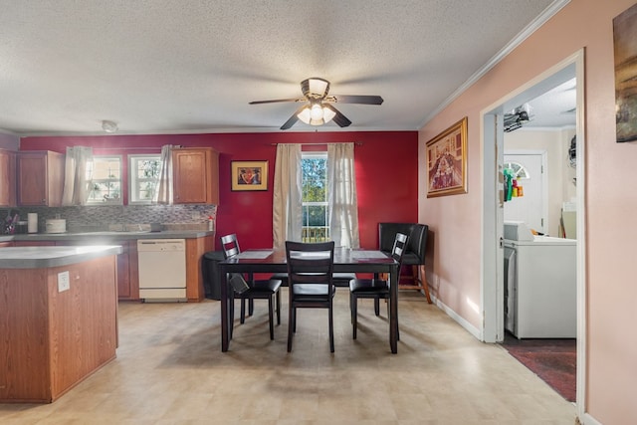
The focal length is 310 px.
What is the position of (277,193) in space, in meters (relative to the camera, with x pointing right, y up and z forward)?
(-0.63, 0.29, 4.76)

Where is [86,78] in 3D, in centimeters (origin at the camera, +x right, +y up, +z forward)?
(-214, 124, 289)

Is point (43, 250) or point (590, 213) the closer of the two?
point (590, 213)

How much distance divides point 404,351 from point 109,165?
498 centimetres

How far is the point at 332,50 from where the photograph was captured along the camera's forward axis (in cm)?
241

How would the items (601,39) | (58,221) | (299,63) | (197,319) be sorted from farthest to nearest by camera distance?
(58,221) > (197,319) > (299,63) > (601,39)

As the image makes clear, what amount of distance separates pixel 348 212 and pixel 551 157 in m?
3.18

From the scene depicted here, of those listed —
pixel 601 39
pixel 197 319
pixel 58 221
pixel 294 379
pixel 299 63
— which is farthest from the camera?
pixel 58 221

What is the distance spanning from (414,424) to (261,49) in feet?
8.82

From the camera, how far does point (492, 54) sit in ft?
8.23

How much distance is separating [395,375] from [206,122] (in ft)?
12.9

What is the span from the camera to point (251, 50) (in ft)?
7.93

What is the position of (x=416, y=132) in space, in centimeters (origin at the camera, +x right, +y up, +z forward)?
(150, 122, 480)

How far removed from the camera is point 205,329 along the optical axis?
125 inches

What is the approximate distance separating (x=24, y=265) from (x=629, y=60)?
3317mm

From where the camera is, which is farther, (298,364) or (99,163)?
(99,163)

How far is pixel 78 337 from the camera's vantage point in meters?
2.15

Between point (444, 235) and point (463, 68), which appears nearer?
point (463, 68)

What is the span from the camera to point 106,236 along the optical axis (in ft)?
13.8

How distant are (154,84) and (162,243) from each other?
6.68 ft

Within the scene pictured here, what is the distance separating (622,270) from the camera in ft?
4.89

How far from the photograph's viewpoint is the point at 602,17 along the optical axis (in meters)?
1.58

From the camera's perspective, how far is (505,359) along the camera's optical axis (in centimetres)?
249
